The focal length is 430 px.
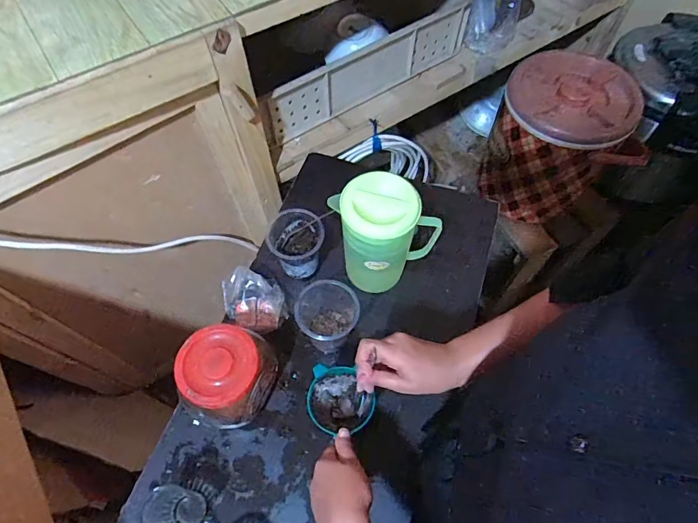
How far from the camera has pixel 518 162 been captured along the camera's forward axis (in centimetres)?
97.6

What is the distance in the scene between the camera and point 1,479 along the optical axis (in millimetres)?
592

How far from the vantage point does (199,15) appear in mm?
627

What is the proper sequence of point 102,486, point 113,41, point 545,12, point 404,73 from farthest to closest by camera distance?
point 545,12 → point 404,73 → point 102,486 → point 113,41

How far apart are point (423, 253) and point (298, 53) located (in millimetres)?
587

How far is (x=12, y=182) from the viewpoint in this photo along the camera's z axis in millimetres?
618

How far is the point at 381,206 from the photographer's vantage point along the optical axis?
0.589 metres

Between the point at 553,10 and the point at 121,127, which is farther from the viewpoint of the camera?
the point at 553,10

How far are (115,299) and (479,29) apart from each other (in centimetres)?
104.5

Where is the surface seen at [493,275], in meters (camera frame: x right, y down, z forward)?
(0.387, 0.036, 1.148)

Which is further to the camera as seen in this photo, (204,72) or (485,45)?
(485,45)

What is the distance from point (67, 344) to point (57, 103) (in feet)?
1.865

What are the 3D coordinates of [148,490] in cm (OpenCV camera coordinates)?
(-27.8, 31.7, 59.5)

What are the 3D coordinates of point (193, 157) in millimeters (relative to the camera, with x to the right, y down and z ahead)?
(-290, -195, 800)

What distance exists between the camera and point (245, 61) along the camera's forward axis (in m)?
0.672

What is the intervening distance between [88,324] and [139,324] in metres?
0.125

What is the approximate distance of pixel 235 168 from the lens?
0.859 meters

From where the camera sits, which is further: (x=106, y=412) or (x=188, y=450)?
(x=106, y=412)

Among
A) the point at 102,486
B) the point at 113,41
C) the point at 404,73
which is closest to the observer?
the point at 113,41

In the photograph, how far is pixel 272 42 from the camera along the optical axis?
36.83 inches

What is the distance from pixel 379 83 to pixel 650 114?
63.8cm

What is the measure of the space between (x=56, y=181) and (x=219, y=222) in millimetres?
326

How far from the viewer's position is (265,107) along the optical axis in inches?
32.57
